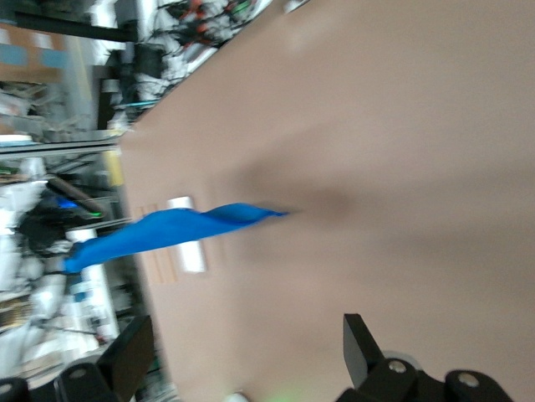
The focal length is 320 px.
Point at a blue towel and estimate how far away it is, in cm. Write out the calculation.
Location: (165, 228)
Edges: (166, 210), (175, 243)
Apparent size = √((175 − 166)² + (243 − 210)²) = 34 px
Physical size ≈ 5.7 cm
Distance = focal length × physical size / apparent size = 320 × 5.7 / 34 = 53.6 cm
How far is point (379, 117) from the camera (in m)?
0.486
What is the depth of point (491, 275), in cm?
40.8
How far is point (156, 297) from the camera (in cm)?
133.4
